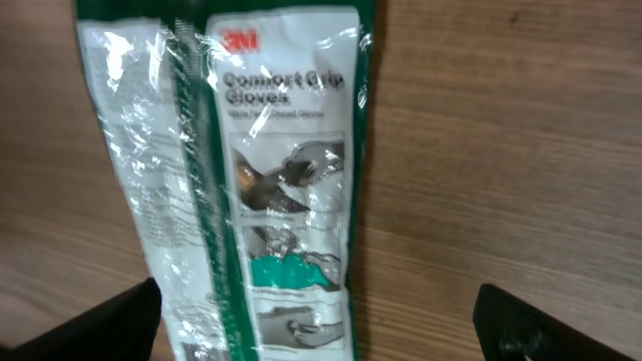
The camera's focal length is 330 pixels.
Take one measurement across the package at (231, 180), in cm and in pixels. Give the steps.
Actual span ≈ 12.8 cm
Opposite edges: (119, 180), (359, 180)
Apparent span = 359 - 119 = 240 px
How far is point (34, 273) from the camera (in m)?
0.290
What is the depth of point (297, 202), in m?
0.153
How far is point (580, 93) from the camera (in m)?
0.125
